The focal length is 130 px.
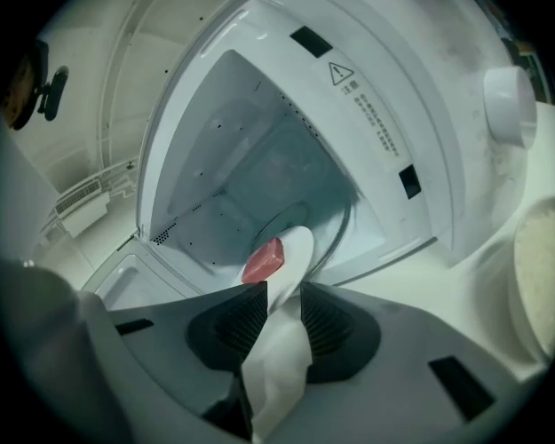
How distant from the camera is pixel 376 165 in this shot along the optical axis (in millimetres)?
64

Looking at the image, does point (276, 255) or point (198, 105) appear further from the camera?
point (276, 255)

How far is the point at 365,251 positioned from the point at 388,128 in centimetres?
9.2

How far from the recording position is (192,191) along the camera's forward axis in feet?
0.785

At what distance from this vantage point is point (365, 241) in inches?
4.06

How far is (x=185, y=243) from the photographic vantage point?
241 millimetres

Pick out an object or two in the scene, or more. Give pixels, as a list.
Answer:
- desk (447, 289)
- bowl (539, 271)

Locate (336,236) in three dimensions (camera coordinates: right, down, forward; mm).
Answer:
(62, 15, 131)

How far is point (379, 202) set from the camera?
74 mm

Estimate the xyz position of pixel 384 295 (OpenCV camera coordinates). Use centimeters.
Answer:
(10.0, 7.1, 9.7)

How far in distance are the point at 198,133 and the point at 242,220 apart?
0.309 m

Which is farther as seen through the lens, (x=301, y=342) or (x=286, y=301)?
(x=286, y=301)

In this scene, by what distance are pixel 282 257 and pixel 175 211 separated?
213 mm

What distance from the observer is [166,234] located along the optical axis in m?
0.210

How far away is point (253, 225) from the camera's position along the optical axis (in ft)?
1.352

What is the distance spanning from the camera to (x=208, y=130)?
0.129m

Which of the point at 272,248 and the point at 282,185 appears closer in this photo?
the point at 272,248

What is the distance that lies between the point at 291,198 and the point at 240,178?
154mm
